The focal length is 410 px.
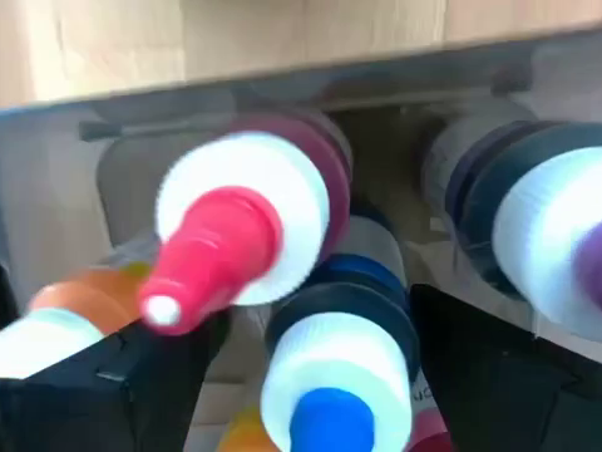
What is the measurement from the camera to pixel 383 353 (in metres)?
0.07

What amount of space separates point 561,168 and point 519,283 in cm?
1.9

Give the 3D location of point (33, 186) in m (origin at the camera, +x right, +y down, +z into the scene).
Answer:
(-0.120, -0.018, 0.173)

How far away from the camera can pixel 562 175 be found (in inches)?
2.49

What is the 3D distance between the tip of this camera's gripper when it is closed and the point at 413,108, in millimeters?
80

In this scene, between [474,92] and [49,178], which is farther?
[49,178]

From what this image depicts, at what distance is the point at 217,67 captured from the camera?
15.0cm

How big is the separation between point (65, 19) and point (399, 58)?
0.419 ft

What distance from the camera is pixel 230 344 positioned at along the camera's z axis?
0.595ft

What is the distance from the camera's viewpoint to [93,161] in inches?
6.53

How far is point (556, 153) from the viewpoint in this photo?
2.79 inches

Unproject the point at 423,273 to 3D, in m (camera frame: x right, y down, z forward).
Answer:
(0.047, 0.018, 0.161)

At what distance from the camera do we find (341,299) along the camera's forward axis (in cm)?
8.1

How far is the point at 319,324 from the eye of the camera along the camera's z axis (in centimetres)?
7.3

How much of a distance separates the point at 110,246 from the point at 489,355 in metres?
0.16

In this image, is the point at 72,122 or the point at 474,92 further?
the point at 72,122

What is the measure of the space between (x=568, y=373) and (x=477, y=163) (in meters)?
0.04

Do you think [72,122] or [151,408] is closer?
[151,408]

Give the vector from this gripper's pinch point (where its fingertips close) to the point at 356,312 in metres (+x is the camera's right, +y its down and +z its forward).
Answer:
(0.008, -0.004, -0.031)

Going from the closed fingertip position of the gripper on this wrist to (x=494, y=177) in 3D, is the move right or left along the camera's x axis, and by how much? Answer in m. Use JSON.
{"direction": "right", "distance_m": 0.034}

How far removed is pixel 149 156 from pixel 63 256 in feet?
0.22

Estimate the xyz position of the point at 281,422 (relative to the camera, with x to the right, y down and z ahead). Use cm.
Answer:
(-0.3, 3.4, 7.0)

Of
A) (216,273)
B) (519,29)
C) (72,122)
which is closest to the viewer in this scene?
(216,273)

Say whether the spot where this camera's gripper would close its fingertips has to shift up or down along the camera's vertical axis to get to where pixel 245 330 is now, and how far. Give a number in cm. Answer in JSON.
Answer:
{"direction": "down", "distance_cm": 2.6}

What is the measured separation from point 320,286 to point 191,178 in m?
0.04

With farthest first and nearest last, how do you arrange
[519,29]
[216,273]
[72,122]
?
[72,122] > [519,29] > [216,273]

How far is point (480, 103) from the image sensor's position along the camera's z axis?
0.14 meters
